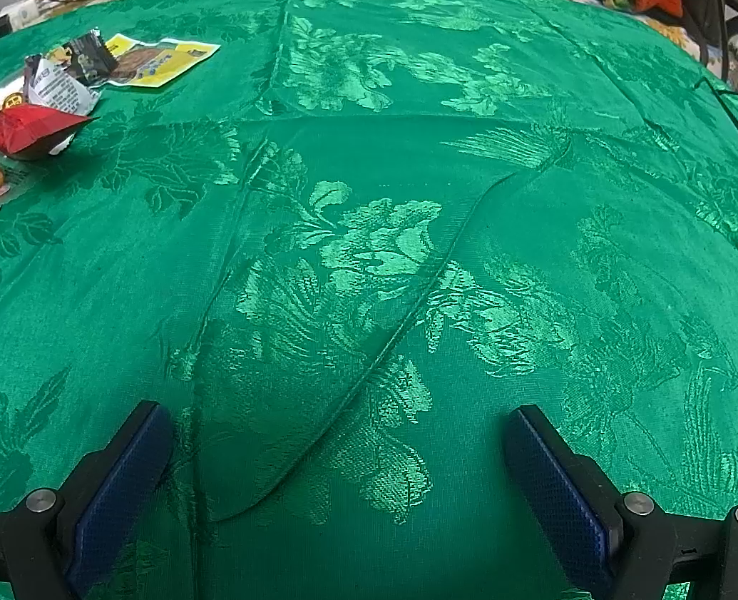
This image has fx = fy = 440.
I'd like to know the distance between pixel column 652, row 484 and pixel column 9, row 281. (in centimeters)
24.1 centimeters
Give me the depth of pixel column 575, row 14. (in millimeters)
377 millimeters
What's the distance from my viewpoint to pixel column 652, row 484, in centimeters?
10.5 centimeters
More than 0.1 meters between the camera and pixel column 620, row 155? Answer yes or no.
yes
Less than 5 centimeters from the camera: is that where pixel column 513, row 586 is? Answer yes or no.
no
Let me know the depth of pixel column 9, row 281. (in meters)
0.134 meters
